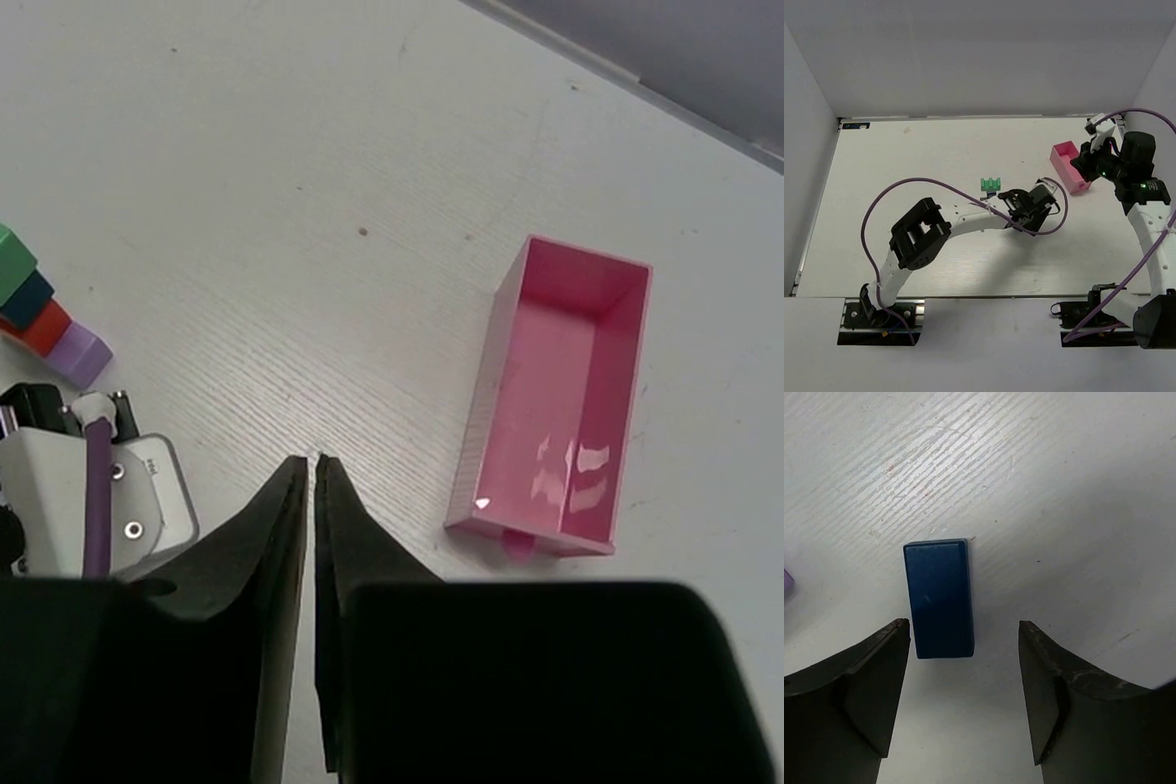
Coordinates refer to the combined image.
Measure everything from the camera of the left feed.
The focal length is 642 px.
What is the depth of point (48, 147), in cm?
45.4
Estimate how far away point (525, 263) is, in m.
0.36
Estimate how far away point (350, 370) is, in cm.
41.6
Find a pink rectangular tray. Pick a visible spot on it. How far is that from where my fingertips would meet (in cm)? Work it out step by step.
Where the fingertips would meet: at (313, 473), depth ≈ 14.9 cm
Pink rectangular tray: at (561, 401), depth ≈ 41.3 cm
Ahead = object depth − fingertip depth = 41.3 − 14.9 = 26.4 cm
Right of the fingertips ≈ 14.9 cm
Down from the fingertips ≈ -1.7 cm
Total distance = √(ahead² + right² + down²) = √(26.4² + 14.9² + (-1.7)²) = 30.4 cm
